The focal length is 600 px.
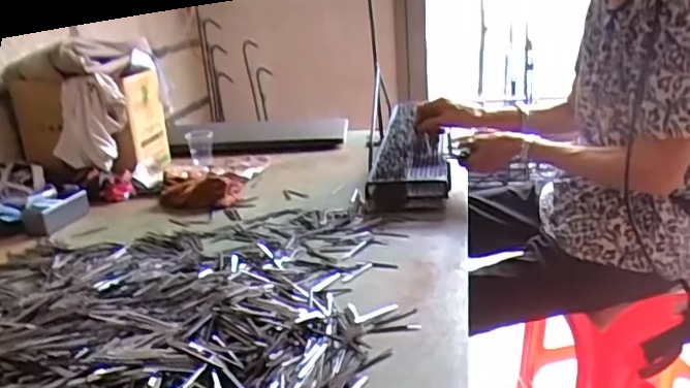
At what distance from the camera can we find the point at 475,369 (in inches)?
65.19

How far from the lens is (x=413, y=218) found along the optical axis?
108.9cm

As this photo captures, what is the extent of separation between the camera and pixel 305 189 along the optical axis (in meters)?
1.361

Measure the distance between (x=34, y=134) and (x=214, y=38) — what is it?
92.2 cm

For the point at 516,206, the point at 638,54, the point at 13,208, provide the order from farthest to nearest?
the point at 516,206 → the point at 13,208 → the point at 638,54

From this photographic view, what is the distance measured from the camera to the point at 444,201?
1099mm

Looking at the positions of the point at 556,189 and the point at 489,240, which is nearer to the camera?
the point at 556,189

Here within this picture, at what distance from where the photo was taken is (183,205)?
1.256 meters

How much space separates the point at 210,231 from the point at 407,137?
498 mm

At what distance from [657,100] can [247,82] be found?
64.55 inches

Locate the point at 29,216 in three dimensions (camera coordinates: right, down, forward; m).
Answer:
(-0.612, 0.043, 1.158)

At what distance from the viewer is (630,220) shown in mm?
979

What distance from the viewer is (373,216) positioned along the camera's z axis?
1.101 metres

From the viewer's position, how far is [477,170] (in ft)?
3.987

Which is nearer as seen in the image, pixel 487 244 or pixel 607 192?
pixel 607 192

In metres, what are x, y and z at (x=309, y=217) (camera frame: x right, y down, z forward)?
(-0.067, 0.044, 1.127)

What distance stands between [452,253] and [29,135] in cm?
110.2

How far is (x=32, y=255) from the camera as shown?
106.8 centimetres

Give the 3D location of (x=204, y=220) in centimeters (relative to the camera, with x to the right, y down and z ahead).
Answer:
(-27.9, 5.2, 118.3)

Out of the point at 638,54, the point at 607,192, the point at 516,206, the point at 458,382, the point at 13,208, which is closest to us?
the point at 458,382

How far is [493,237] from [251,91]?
4.093ft

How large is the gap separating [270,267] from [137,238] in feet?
1.053
